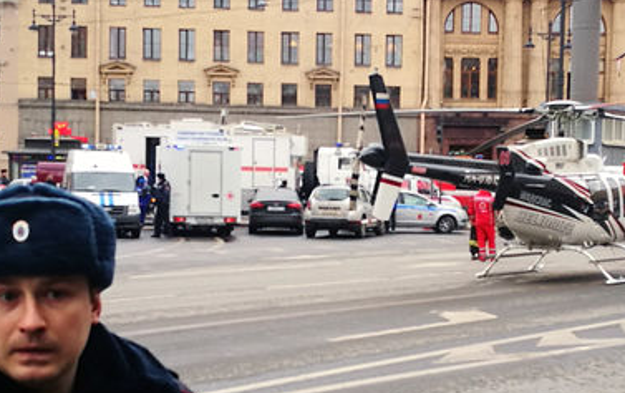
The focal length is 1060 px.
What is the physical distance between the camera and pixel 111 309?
14064 millimetres

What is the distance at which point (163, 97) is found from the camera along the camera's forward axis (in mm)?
65862

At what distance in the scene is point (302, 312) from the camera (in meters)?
14.0

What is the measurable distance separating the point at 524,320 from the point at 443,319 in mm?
1039

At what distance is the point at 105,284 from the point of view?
242 centimetres

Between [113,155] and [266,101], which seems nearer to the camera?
[113,155]

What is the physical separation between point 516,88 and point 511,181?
47.2 meters

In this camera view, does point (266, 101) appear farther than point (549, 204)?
Yes

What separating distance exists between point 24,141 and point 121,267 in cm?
4682

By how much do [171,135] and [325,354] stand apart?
29039mm

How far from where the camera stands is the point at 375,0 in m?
65.1

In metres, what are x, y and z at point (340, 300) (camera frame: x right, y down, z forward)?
(0.41, 1.51, 15.37)

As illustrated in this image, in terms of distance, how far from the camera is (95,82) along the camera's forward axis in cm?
6523

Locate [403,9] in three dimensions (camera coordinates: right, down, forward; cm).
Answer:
(563, -1154, 6512)

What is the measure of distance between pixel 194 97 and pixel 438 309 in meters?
52.7

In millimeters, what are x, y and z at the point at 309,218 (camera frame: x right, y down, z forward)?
(-76, 675, 33315)

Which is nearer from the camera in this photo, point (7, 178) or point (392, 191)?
point (392, 191)

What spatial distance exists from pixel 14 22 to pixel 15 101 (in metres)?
4.97

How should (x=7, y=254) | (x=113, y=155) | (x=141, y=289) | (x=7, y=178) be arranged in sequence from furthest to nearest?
(x=7, y=178)
(x=113, y=155)
(x=141, y=289)
(x=7, y=254)

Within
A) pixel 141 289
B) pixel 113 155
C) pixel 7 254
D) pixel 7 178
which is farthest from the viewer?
pixel 7 178

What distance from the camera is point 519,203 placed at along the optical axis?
60.0 feet

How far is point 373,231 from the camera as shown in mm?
35273

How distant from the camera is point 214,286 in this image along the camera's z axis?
17.4 meters
